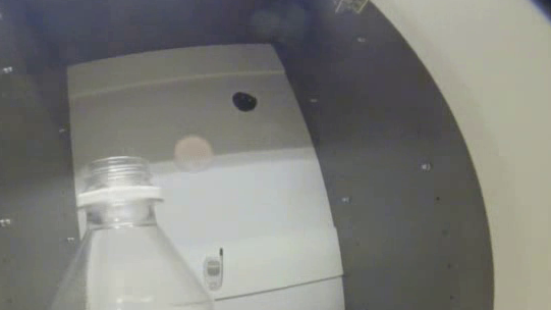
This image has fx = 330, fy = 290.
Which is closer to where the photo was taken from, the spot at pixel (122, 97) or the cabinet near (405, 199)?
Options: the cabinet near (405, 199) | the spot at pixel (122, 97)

the cabinet near (405, 199)

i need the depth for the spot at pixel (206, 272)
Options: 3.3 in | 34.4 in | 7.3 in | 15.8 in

15.8 in

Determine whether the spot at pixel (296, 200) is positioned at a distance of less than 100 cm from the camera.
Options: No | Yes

Yes

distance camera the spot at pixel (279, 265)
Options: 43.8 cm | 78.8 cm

43.8 cm

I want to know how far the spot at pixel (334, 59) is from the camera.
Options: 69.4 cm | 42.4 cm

42.4 cm

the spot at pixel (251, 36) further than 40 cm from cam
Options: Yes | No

Yes

